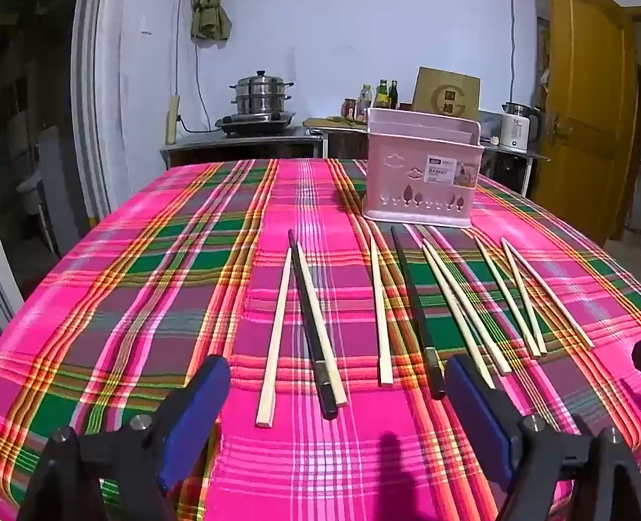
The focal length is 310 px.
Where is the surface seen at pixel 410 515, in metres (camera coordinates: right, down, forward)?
(0.039, 0.113, 0.100)

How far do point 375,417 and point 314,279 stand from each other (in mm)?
140

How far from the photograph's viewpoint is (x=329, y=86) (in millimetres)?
1531

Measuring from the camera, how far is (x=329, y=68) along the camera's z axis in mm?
1481

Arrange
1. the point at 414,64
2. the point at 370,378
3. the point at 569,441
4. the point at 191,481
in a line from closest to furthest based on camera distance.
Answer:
1. the point at 569,441
2. the point at 191,481
3. the point at 370,378
4. the point at 414,64

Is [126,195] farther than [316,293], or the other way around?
[126,195]

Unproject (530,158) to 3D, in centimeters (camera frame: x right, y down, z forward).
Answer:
(102.0, -51.4, 122.1)

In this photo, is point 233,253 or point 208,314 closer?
point 208,314

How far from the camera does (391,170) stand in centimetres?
35.7

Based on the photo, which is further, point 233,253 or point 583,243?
point 583,243

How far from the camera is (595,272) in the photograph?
281mm

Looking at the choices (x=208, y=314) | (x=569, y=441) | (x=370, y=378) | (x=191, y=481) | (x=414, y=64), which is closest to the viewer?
(x=569, y=441)

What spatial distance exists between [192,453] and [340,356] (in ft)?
0.426

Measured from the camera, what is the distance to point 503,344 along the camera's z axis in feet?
0.637

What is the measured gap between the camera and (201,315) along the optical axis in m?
0.223

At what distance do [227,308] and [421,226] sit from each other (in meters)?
0.259

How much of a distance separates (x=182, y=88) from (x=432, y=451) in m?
1.659

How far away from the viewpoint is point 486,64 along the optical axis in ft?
4.507

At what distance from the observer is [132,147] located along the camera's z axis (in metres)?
1.024

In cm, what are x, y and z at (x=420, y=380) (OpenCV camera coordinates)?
(6.0, 7.2, 17.2)

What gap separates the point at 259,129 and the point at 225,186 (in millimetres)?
861

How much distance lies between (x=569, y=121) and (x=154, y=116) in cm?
203.7

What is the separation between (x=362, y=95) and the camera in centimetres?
152.4
